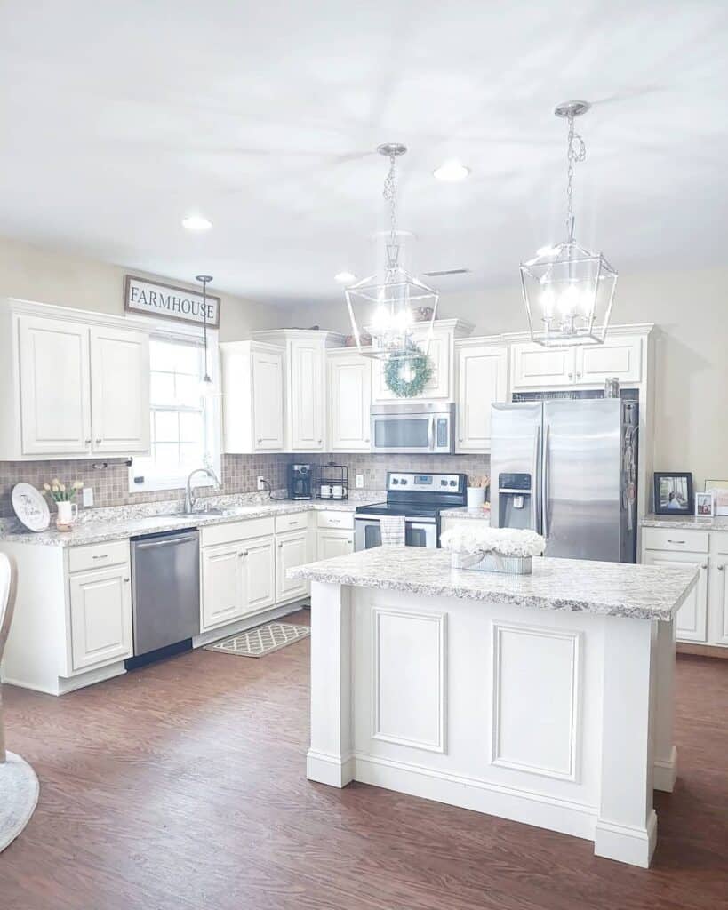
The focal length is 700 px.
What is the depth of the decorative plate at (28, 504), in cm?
421.9
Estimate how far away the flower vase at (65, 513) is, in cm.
425.0
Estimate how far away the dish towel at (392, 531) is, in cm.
543.0
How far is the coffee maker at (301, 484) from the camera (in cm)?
650.8
